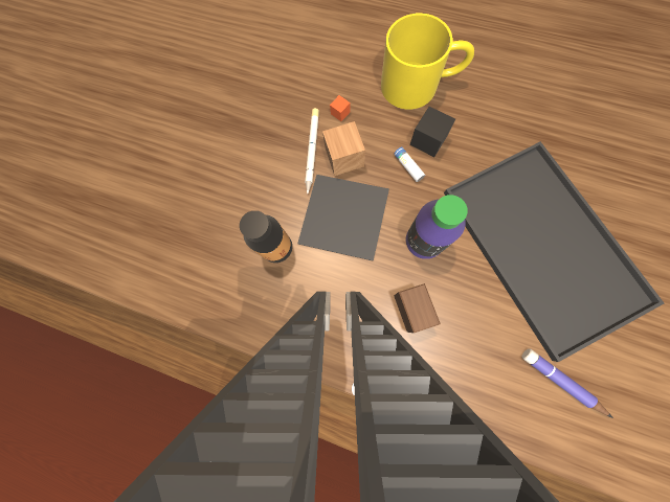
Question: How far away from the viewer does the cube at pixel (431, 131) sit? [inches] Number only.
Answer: 15.6

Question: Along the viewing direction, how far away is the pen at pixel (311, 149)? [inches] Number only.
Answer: 17.0

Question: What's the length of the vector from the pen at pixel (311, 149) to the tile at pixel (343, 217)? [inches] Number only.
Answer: 4.2

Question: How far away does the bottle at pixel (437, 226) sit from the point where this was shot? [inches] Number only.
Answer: 12.2

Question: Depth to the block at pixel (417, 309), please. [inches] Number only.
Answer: 13.4

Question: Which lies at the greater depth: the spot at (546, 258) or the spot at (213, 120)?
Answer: spot at (213, 120)

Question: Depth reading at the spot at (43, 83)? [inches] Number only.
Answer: 19.5

